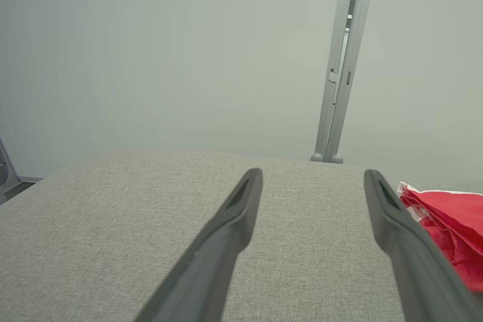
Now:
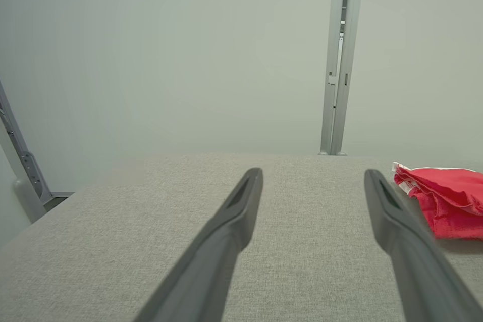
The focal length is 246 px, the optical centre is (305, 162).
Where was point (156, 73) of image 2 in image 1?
[138, 55]
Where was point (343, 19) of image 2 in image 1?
[350, 13]
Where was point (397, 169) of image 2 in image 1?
[404, 191]
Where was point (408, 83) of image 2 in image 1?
[414, 88]
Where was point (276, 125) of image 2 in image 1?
[269, 122]
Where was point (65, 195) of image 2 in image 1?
[33, 180]
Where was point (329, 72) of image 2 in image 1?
[331, 69]
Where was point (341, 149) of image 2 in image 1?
[338, 151]
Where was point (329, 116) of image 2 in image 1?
[327, 117]
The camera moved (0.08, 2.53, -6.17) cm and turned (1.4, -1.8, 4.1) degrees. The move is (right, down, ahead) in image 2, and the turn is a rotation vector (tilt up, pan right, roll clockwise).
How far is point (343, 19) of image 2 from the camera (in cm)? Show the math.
In image 1: (350, 13)
Lens distortion: small
Without the rotation = (350, 13) rotated by (-1.4, 1.8, -4.1) degrees = (347, 17)
Shift in x = 347 - 343 = 4 px, too small to triangulate
Estimated depth ~ 69.2 cm
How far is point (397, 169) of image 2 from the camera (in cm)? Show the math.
In image 1: (404, 191)
Lens distortion: small
Without the rotation = (404, 191) rotated by (-1.4, 1.8, -4.1) degrees = (415, 190)
Shift in y = 190 - 169 = 21 px
Pixels from centre = 190 - 162 = 28 px
Depth = (focal length * move down - pixels from centre * move ahead) / shift = (246 * 2.53 - 28 * (-6.17)) / 21 = (622.38 - (-172.76)) / 21 = 795.14 / 21 = 37.9 cm
